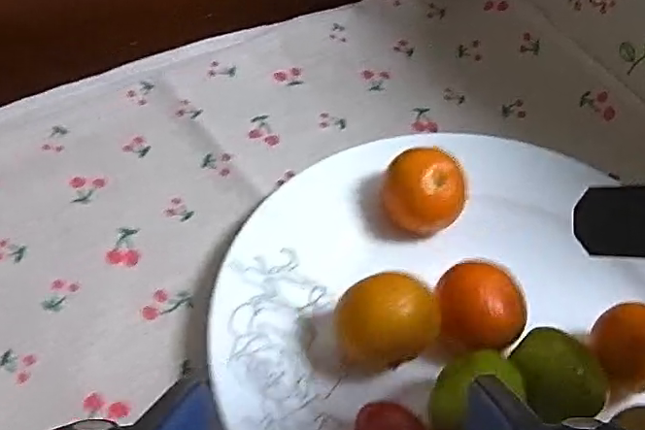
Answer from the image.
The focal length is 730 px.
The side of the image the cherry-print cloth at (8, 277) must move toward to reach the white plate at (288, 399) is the right.
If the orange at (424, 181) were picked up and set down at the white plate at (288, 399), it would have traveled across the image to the left.
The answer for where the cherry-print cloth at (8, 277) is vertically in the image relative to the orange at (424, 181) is down.
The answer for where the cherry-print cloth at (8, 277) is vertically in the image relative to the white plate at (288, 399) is up.
